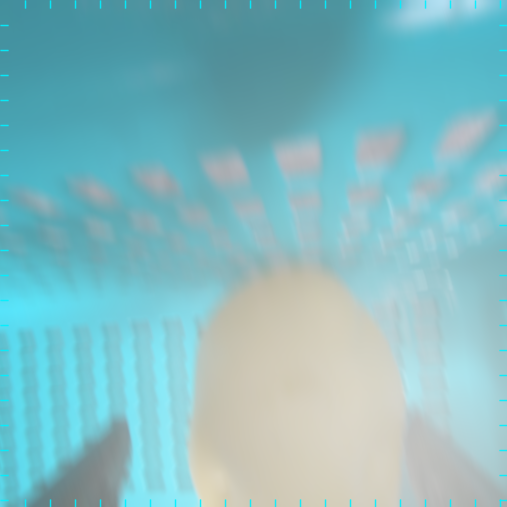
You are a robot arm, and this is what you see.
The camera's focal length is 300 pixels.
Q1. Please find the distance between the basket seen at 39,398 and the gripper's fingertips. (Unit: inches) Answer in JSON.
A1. {"estimate_in": 4.9}

